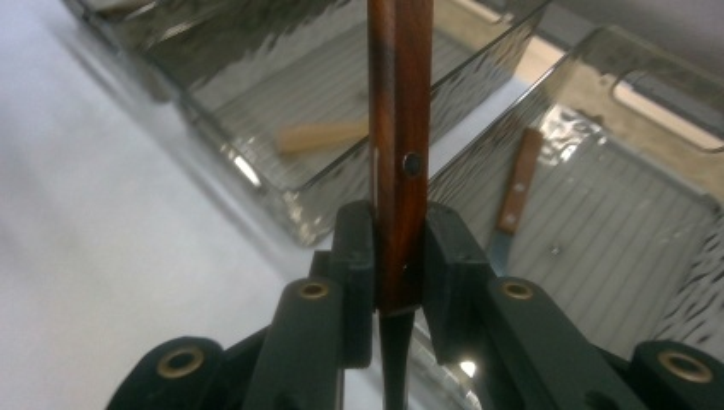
**Question:** How far away does the dark red-brown wooden knife handle at (402, 128) sit from the point where this was shot in centimetres? Number only.
**Answer:** 8.2

**Question:** How far away does the point at (600, 202) sit from the point where this was shot in centimetres? Number only.
**Answer:** 27.8

**Question:** How far away does the point at (23, 130) sit from the point where this was shot in centimetres? Number only.
**Answer:** 28.8

**Question:** How far away does the point at (385, 77) sit from the point where this was shot in centimetres? Number only.
**Answer:** 8.0

**Question:** How far away does the point at (233, 81) sit from the point where this was shot in centimetres? Number only.
**Answer:** 30.1

